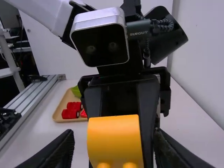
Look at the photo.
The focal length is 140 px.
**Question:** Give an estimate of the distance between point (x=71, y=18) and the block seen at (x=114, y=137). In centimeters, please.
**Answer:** 16.7 centimeters

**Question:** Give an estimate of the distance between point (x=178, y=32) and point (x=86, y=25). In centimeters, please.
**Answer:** 13.5 centimeters

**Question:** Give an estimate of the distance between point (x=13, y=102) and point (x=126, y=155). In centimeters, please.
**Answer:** 67.0 centimeters

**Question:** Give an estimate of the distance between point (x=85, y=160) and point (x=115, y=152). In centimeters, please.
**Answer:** 33.6 centimeters

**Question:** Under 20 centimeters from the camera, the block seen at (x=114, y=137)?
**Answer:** yes

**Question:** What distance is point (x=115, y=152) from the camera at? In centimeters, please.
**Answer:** 8.0 centimeters

